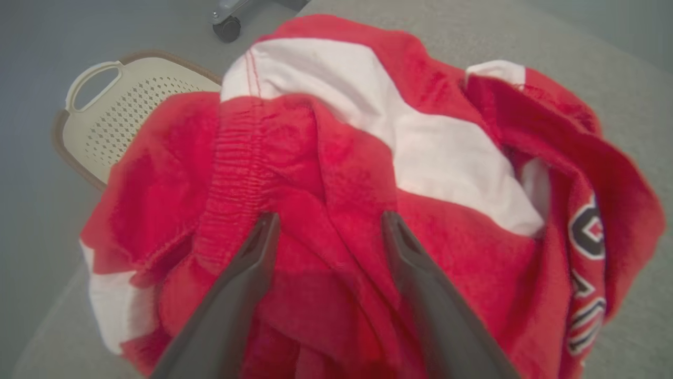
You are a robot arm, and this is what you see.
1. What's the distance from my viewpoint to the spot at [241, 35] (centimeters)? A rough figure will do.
62 cm
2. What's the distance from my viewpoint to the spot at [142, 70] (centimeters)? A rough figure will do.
43 cm
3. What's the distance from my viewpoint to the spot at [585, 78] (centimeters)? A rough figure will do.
16 cm
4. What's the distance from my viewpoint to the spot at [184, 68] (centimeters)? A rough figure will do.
41 cm
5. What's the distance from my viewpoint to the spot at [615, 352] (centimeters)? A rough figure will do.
10 cm
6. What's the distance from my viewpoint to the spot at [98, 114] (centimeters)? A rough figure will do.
42 cm
